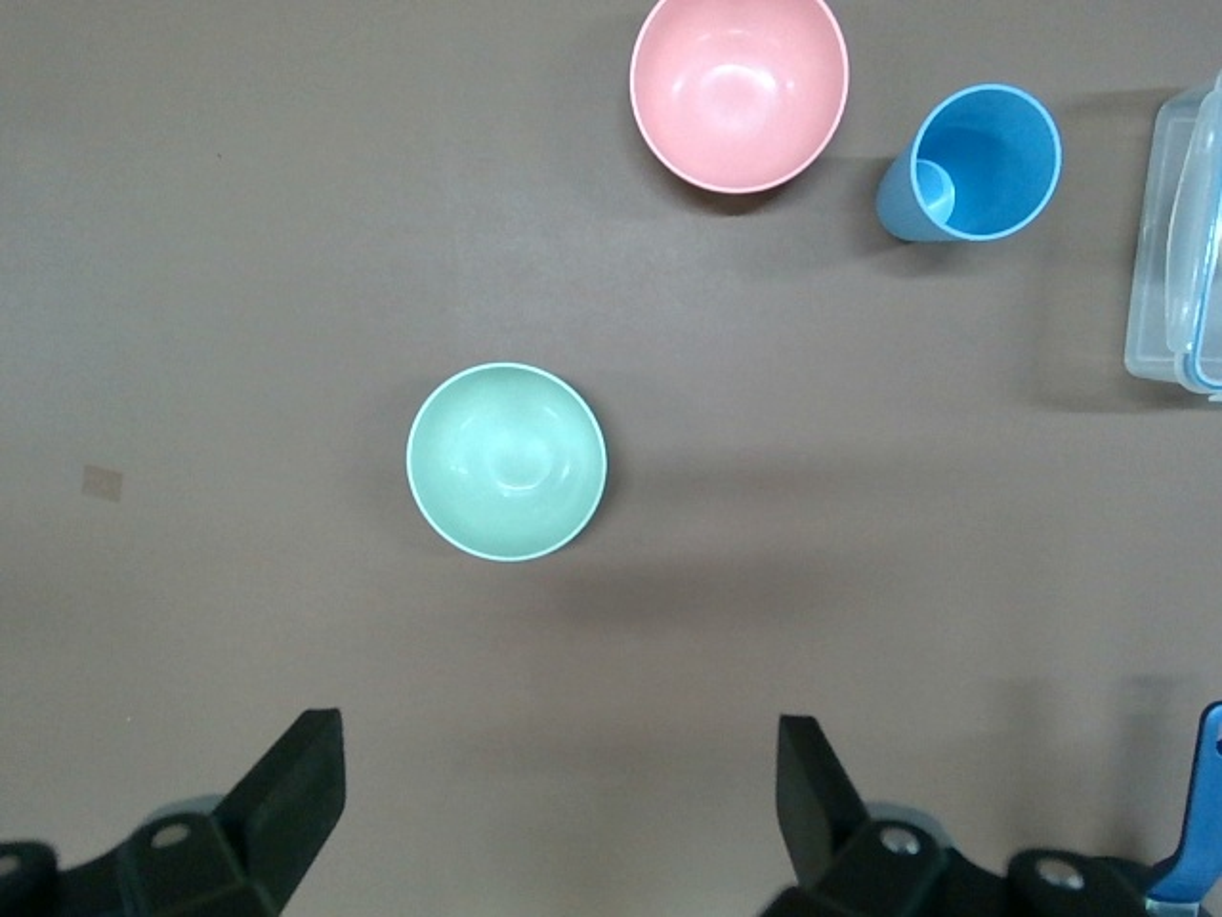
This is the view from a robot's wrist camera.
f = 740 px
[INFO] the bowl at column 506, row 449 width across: 13.6 centimeters
